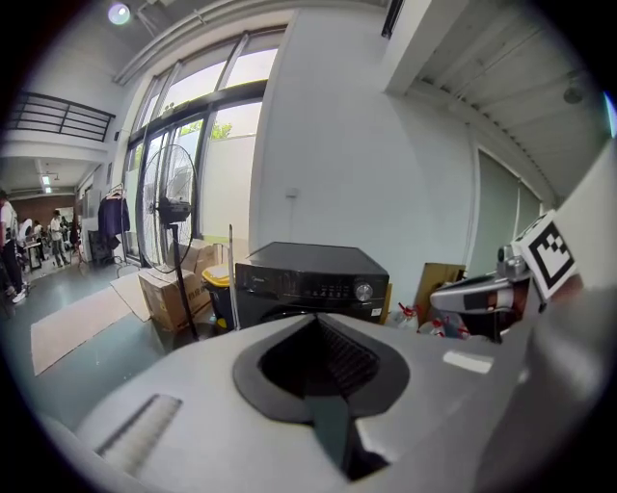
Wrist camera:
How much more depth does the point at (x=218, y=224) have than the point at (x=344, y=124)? Close to 52.9 centimetres.
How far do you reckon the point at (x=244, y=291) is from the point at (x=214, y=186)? Around 155.2 centimetres.
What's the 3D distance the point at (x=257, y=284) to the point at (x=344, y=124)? ~138.2 centimetres
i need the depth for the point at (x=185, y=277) Somewhere near 98.9 centimetres.
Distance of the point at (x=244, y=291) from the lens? Depth: 52.2 centimetres.
